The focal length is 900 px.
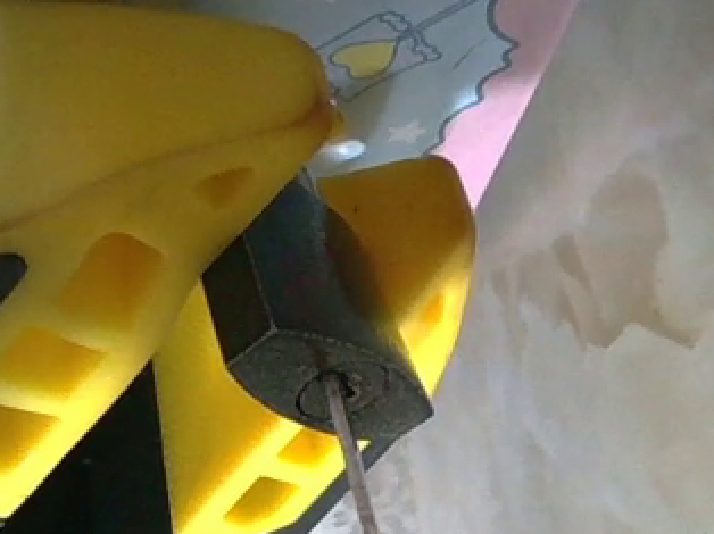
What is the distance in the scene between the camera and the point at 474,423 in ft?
0.731

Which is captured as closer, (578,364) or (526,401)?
(578,364)

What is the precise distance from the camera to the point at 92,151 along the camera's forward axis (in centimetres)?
8.8

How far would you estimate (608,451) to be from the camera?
151 millimetres

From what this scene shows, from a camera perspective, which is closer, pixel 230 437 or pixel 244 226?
pixel 244 226

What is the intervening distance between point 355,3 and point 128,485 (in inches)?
3.06

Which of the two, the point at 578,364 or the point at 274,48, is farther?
the point at 578,364

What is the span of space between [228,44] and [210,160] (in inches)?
0.61

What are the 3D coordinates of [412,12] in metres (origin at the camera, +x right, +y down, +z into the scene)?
(0.007, -0.032, 0.112)

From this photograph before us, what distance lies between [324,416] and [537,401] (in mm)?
89

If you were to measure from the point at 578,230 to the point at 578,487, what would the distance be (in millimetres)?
48

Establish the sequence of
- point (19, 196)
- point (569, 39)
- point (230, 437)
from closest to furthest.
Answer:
1. point (19, 196)
2. point (230, 437)
3. point (569, 39)

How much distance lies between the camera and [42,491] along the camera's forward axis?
136mm

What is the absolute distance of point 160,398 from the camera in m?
0.136

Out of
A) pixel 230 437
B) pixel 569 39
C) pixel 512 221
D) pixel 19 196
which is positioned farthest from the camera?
pixel 512 221

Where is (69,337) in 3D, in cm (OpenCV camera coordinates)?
(-3.0, 0.7, 9.4)

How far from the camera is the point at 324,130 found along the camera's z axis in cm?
9.4

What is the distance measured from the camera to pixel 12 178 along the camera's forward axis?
0.086 m

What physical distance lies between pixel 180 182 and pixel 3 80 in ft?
0.072

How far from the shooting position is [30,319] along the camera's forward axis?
3.53 inches

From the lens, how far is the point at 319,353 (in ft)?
0.308

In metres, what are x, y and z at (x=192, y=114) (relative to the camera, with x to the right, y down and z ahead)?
(-0.017, -0.015, 0.091)
